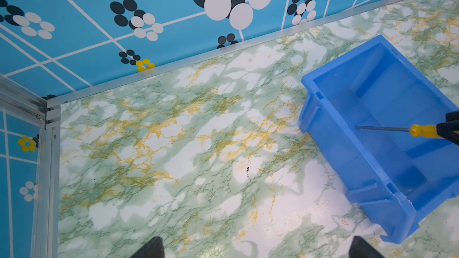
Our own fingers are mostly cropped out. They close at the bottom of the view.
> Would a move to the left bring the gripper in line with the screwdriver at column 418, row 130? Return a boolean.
false
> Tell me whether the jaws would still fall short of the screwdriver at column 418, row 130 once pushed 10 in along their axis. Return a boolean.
false
